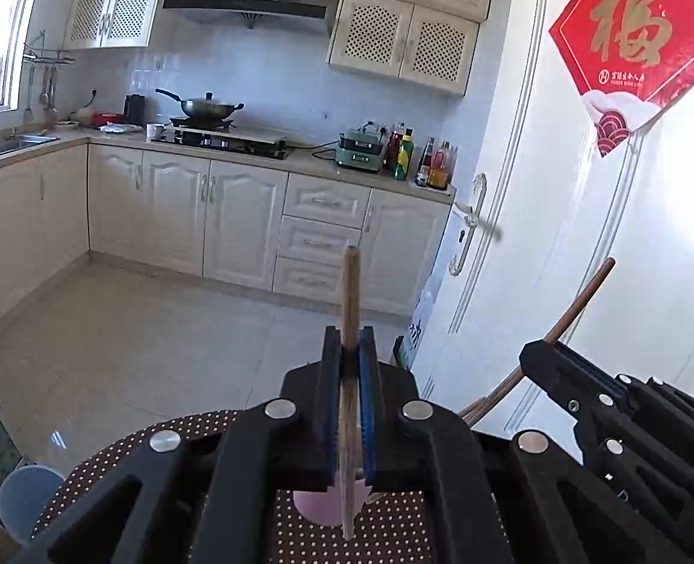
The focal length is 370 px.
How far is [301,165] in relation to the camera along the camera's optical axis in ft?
5.649

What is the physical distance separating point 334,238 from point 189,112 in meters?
1.059

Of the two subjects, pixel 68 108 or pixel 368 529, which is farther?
pixel 68 108

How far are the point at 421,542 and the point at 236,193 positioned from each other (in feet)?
5.531

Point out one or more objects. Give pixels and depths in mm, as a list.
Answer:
- stove counter [227, 148]: 1764 mm
- white door [647, 235]: 353 mm

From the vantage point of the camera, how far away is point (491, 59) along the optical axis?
55.74 inches

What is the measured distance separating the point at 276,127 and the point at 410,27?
966 millimetres

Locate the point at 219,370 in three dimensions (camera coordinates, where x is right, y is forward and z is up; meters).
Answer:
(-0.522, 1.446, -0.372)

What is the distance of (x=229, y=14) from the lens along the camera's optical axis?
1478 mm

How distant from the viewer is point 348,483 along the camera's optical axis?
0.402 ft

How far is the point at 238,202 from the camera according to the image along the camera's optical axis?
175.4 centimetres

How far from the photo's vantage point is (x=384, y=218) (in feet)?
5.856

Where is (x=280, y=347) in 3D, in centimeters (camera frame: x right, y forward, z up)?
(-30.2, 167.8, -30.0)

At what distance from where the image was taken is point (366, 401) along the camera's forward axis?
0.085 m

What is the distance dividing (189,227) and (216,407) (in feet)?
3.225

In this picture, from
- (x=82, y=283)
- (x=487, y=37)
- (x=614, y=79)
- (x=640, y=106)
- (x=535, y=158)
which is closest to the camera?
(x=640, y=106)

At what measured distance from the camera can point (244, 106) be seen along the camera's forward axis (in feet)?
6.476

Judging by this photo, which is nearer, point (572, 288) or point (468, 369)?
point (572, 288)
